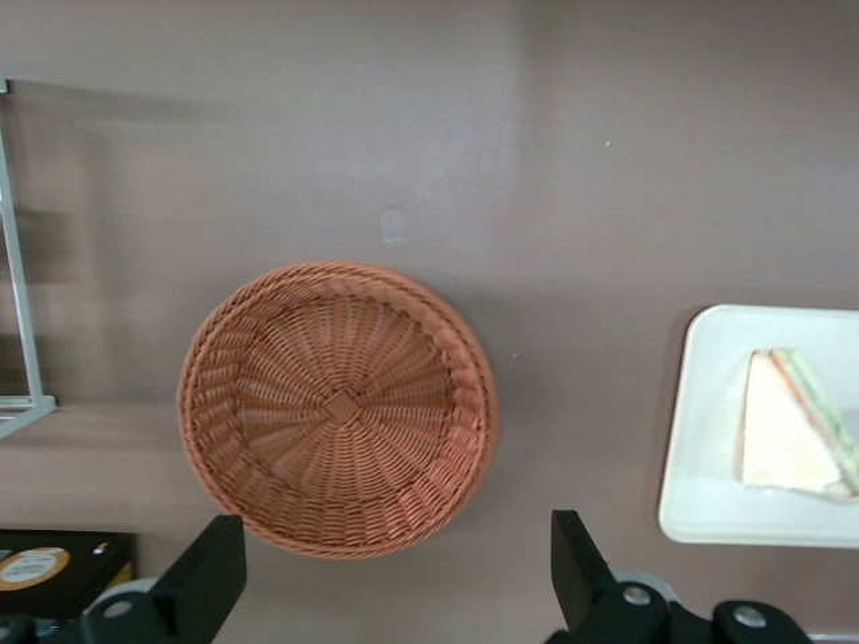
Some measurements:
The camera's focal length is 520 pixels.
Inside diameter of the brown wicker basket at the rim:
10.8 inches
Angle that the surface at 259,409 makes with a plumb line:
85 degrees
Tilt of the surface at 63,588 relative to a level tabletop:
86 degrees
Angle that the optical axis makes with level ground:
79 degrees
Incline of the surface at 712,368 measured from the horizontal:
1 degree
